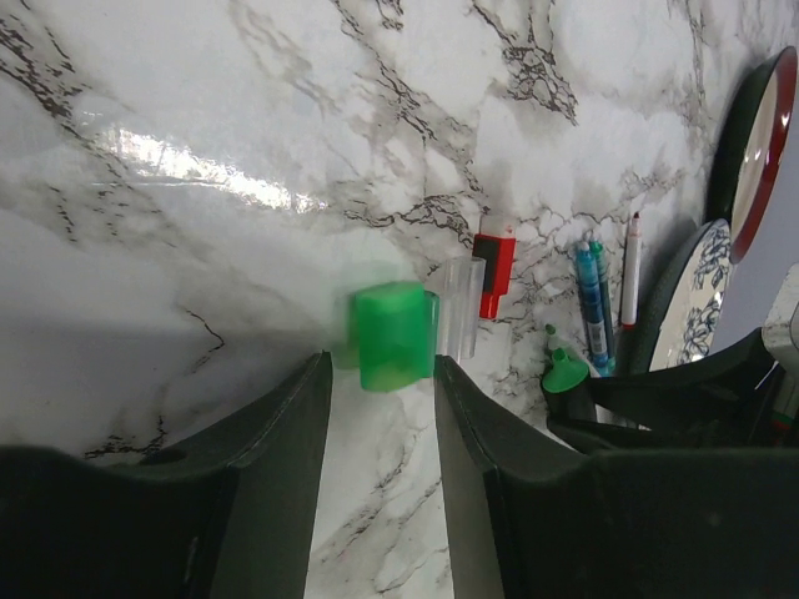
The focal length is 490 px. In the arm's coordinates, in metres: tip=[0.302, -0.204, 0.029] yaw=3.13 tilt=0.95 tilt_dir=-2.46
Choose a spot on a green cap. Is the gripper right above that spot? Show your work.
Green cap: pixel (567, 373)
Where the gripper would land: (375, 364)
Gap right in the picture ≈ 0.145 m
Gap up in the picture ≈ -0.057 m
Picture right, in the arm's axes = (cos(yaw), sin(yaw)) = (cos(3.13), sin(3.13)) = (-1.000, 0.012)
Picture up, in the arm's axes = (-sin(yaw), cos(yaw)) = (-0.012, -1.000)
Move = gap right × picture right + gap up × picture up = 0.145 × (-1.000, 0.012) + (-0.057) × (-0.012, -1.000) = (-0.144, 0.059) m
Goal = tip + move = (0.302, -0.204) + (-0.144, 0.059) = (0.158, -0.145) m
Distance to move = √((-0.144)² + 0.059²) = 0.156 m
Lined up (within 0.02 m)? 0.156 ≥ 0.02, so no
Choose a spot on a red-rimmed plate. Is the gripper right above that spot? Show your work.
Red-rimmed plate: pixel (762, 92)
Where the gripper would land: (375, 364)
Gap right in the picture ≈ 0.422 m
Gap up in the picture ≈ 0.101 m
Picture right, in the arm's axes = (cos(yaw), sin(yaw)) = (cos(3.13), sin(3.13)) = (-1.000, 0.012)
Picture up, in the arm's axes = (-sin(yaw), cos(yaw)) = (-0.012, -1.000)
Move = gap right × picture right + gap up × picture up = 0.422 × (-1.000, 0.012) + 0.101 × (-0.012, -1.000) = (-0.423, -0.096) m
Goal = tip + move = (0.302, -0.204) + (-0.423, -0.096) = (-0.121, -0.300) m
Distance to move = √((-0.423)² + (-0.096)²) = 0.434 m
Lined up (within 0.02 m)? 0.434 ≥ 0.02, so no
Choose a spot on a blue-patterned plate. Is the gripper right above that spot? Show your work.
Blue-patterned plate: pixel (678, 321)
Where the gripper would land: (375, 364)
Gap right in the picture ≈ 0.383 m
Gap up in the picture ≈ -0.094 m (measured in the arm's xy plane; from this camera angle, the point appears above the landing spot)
Picture right, in the arm's axes = (cos(yaw), sin(yaw)) = (cos(3.13), sin(3.13)) = (-1.000, 0.012)
Picture up, in the arm's axes = (-sin(yaw), cos(yaw)) = (-0.012, -1.000)
Move = gap right × picture right + gap up × picture up = 0.383 × (-1.000, 0.012) + (-0.094) × (-0.012, -1.000) = (-0.382, 0.099) m
Goal = tip + move = (0.302, -0.204) + (-0.382, 0.099) = (-0.080, -0.105) m
Distance to move = √((-0.382)² + 0.099²) = 0.395 m
Lined up (within 0.02 m)? 0.395 ≥ 0.02, so no
